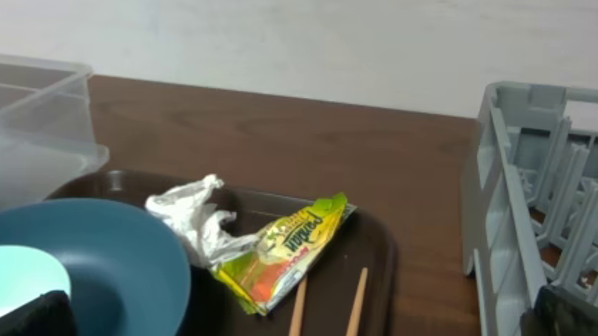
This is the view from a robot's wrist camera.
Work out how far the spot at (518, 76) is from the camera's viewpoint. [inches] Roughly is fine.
about 21 inches
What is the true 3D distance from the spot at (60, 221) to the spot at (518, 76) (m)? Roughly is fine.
about 0.50 metres
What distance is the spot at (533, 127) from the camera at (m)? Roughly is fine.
about 0.43 metres
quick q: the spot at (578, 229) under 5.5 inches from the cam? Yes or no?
no
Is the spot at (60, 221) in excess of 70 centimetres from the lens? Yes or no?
no
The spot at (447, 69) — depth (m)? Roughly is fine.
about 0.56 metres
